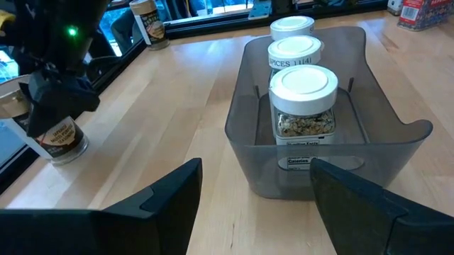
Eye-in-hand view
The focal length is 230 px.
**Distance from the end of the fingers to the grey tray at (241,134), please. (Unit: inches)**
about 4.4in

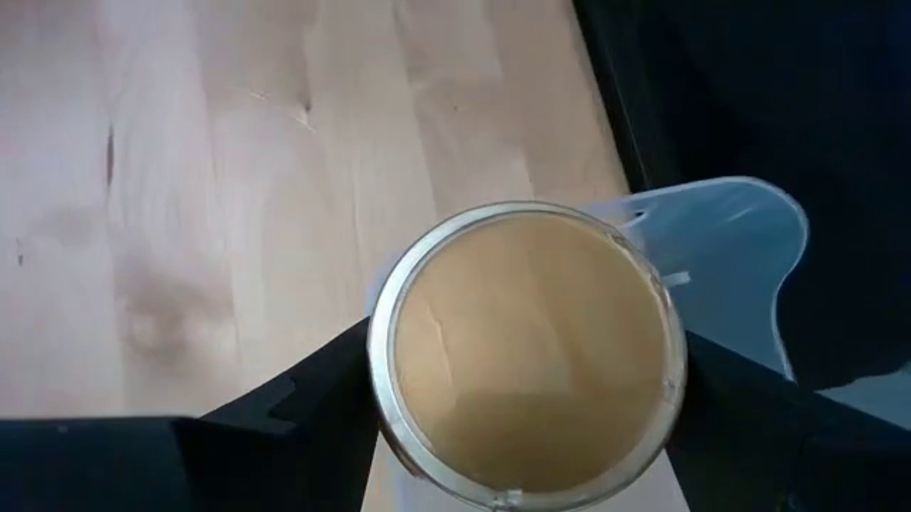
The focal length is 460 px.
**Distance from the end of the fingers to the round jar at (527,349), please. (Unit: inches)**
about 1.0in

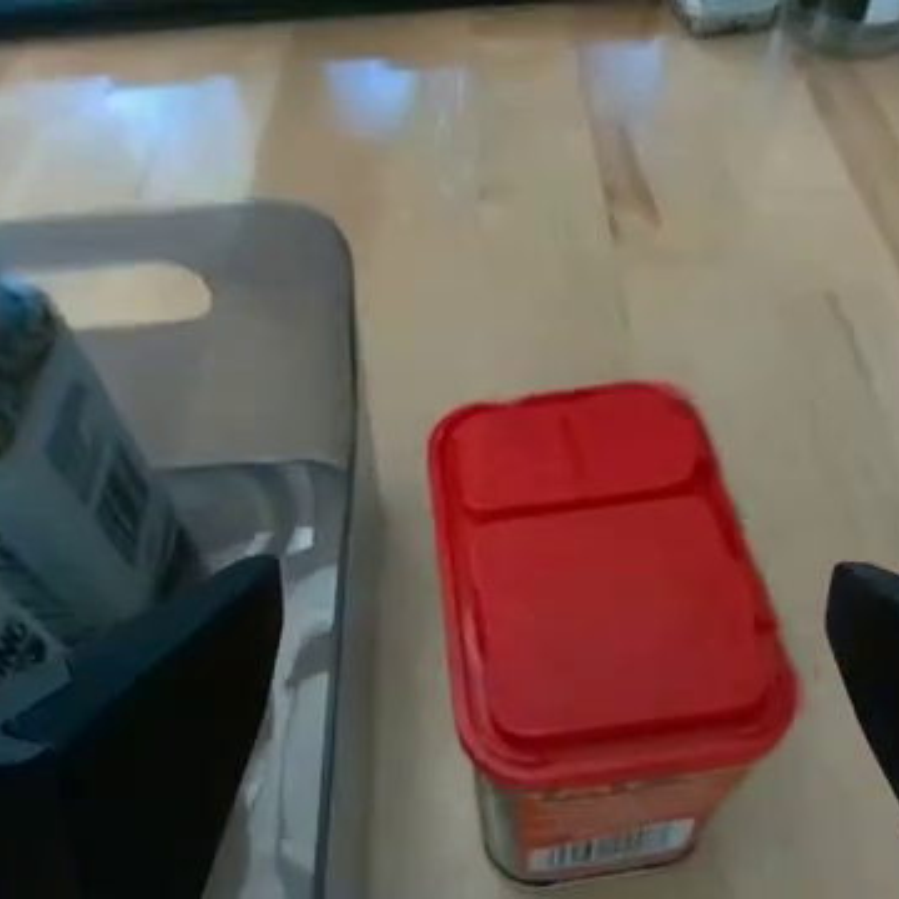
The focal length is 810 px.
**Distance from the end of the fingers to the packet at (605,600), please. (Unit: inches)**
about 0.4in

